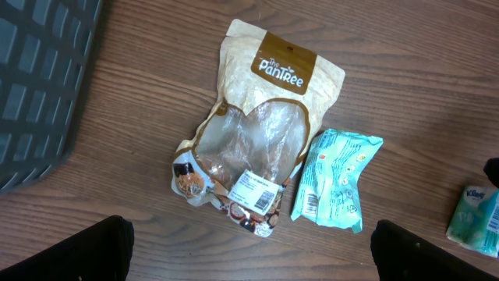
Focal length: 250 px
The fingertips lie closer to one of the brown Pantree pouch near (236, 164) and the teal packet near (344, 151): the brown Pantree pouch.
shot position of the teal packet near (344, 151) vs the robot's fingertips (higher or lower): Higher.
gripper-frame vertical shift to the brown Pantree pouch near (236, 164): Down by 72 mm.
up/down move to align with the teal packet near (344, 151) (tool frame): Down by 64 mm.
